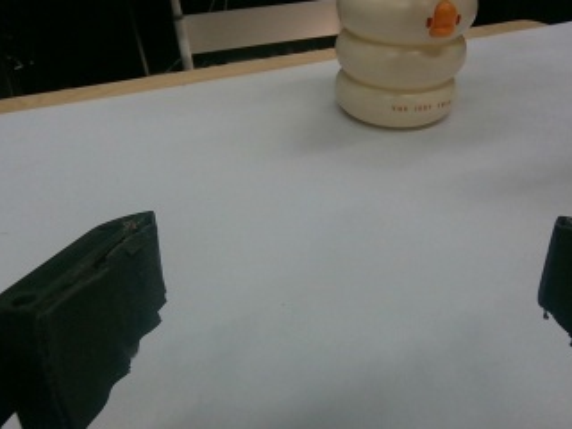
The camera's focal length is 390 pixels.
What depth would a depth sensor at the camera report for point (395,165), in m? 0.271 m
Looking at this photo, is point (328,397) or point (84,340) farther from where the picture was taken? point (328,397)
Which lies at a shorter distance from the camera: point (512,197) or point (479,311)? point (479,311)
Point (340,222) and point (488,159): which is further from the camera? point (488,159)
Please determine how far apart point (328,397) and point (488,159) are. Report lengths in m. 0.210 m
